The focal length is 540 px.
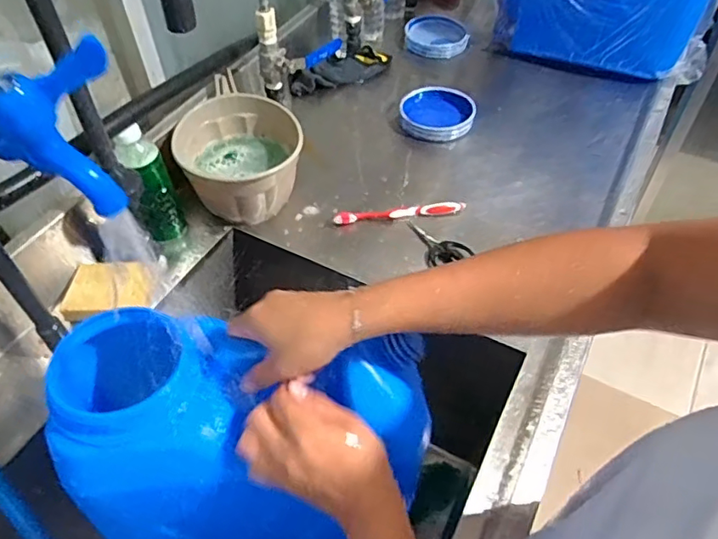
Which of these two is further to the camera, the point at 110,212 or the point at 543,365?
the point at 543,365

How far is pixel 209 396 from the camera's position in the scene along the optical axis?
1.447 ft

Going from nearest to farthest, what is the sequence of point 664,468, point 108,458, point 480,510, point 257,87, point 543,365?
point 664,468 < point 108,458 < point 480,510 < point 543,365 < point 257,87

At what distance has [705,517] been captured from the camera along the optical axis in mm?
240

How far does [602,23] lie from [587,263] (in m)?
0.692

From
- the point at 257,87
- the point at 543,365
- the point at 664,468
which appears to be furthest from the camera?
the point at 257,87

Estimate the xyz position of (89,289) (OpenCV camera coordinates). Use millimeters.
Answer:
(-326, 24, 638)

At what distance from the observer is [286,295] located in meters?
0.441

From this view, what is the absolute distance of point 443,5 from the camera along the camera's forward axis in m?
1.217

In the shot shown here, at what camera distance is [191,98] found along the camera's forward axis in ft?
2.546

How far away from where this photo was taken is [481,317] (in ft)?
1.306

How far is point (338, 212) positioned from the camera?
0.758 m

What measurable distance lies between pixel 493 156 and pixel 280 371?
55.8 cm

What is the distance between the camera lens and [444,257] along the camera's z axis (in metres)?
0.707

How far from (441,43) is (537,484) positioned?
816 millimetres

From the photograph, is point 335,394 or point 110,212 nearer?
point 110,212

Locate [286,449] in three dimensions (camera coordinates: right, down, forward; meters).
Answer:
(-0.053, 0.132, 0.394)

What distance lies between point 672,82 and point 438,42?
1.359 ft

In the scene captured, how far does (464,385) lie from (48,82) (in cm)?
73.6

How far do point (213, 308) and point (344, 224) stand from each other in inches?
8.35

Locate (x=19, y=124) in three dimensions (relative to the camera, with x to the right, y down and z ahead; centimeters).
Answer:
(-17.8, -7.6, 27.5)

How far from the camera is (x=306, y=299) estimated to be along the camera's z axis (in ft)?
1.411

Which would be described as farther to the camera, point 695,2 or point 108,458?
point 695,2
